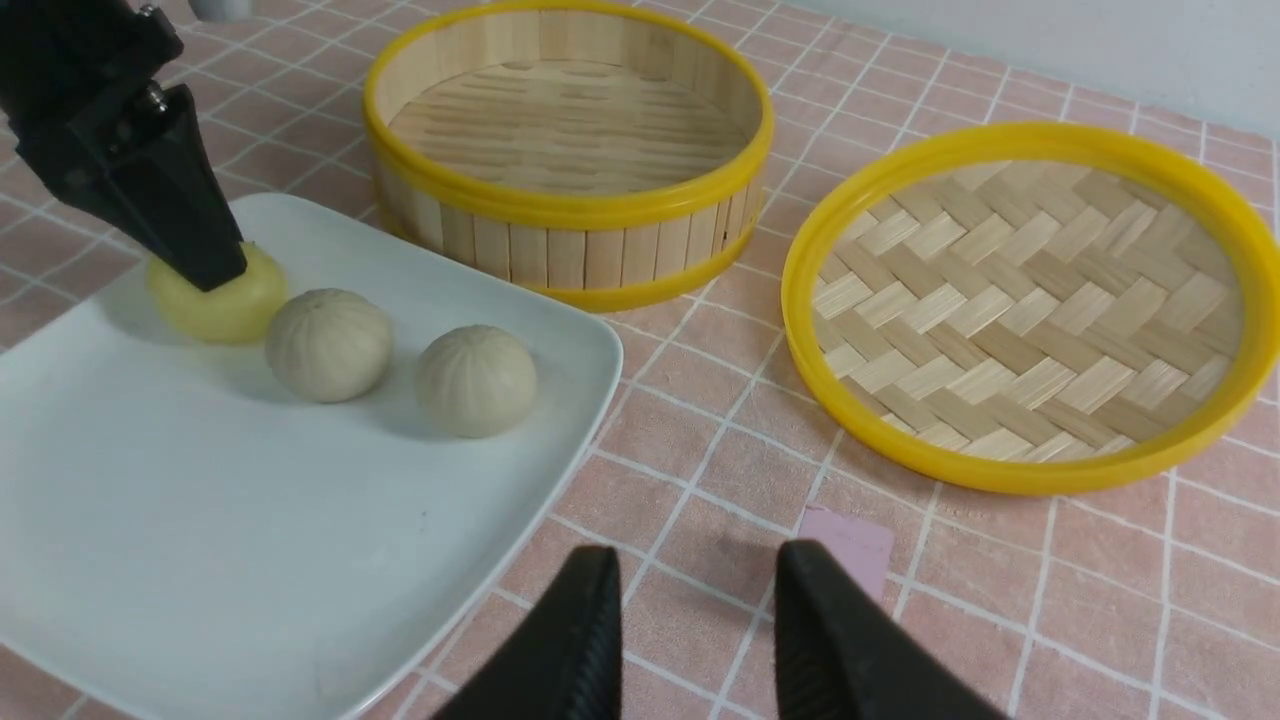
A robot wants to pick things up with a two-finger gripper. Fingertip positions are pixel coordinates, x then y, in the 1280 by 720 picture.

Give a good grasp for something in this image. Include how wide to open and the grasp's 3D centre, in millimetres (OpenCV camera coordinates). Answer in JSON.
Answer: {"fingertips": [[393, 430], [558, 375]], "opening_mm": 77, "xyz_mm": [-79, 11, 398]}

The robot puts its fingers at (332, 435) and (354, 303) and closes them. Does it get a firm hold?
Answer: Yes

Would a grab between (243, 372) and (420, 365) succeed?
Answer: No

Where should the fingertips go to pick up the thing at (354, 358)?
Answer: [[299, 435], [390, 306]]

